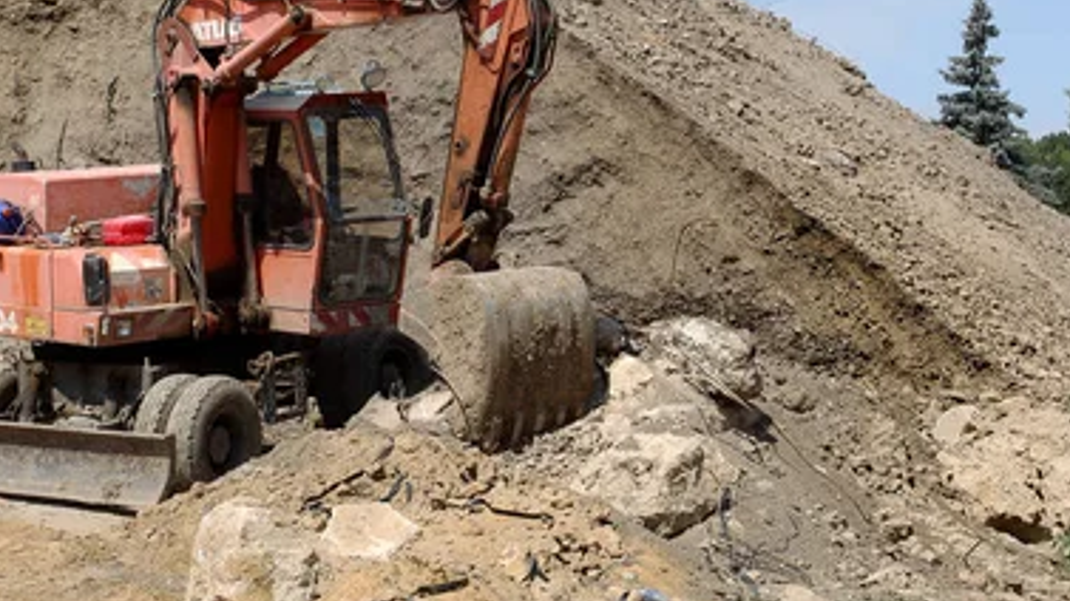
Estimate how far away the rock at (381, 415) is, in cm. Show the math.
Endpoints: (349, 420), (407, 428)
Real size ~ 39.1 cm
Apparent size = sqrt((407 - 349)**2 + (428 - 420)**2) = 59 px
Focal length ~ 2000 px
Depth = focal length * real size / apparent size = 2000 * 39.1 / 59 = 1325.4 cm
